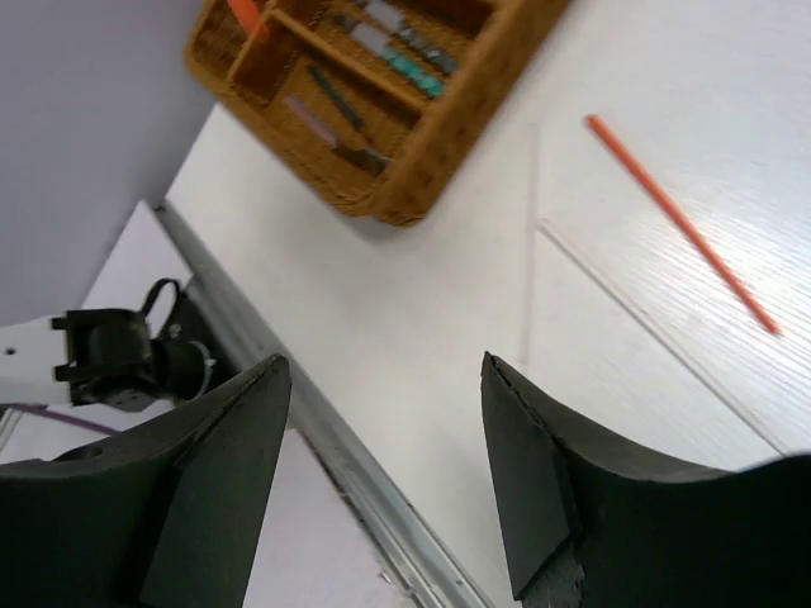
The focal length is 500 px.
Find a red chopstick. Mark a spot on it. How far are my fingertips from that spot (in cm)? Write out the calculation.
Where the fingertips would meet: at (384, 366), depth ≈ 14.9 cm
Red chopstick: at (596, 123), depth ≈ 35.6 cm
Ahead = object depth - fingertip depth = 35.6 - 14.9 = 20.7 cm
Right of the fingertips ≈ 14.4 cm
Down from the fingertips ≈ -15.2 cm
Straight-line distance = √(ahead² + right² + down²) = √(20.7² + 14.4² + (-15.2)²) = 29.4 cm
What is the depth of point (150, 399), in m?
0.465
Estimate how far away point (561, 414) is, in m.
0.097
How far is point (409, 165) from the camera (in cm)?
37.0
